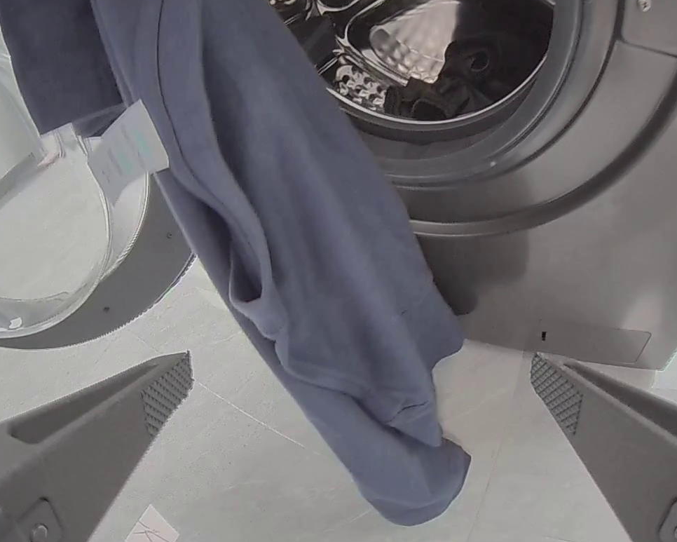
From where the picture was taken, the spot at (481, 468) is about 42 cm away.
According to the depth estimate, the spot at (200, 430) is 58 cm from the camera.
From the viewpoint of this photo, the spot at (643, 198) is 21 cm away.
